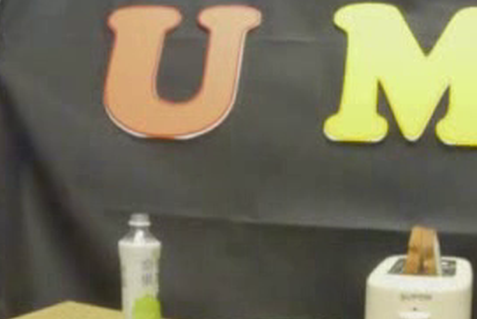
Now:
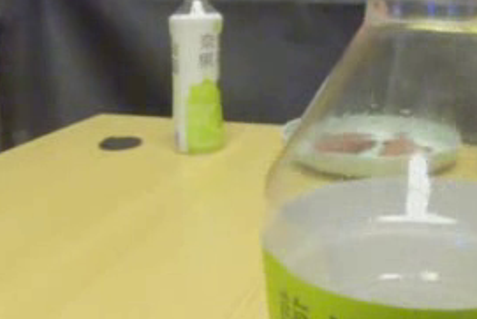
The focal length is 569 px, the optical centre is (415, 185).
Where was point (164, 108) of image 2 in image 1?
[117, 309]
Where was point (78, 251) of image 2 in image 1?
out of view
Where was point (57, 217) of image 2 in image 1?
out of view
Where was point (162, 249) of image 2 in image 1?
out of view
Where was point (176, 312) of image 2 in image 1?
out of view
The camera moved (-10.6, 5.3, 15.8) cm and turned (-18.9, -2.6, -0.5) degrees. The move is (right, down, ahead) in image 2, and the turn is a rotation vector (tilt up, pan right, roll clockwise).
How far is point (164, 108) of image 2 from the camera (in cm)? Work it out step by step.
In image 1: (117, 309)
Lens distortion: too large to triangulate
Estimated depth ~ 80.8 cm
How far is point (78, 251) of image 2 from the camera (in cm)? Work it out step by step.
In image 1: out of view, so can't triangulate
Estimated depth ~ 33.6 cm
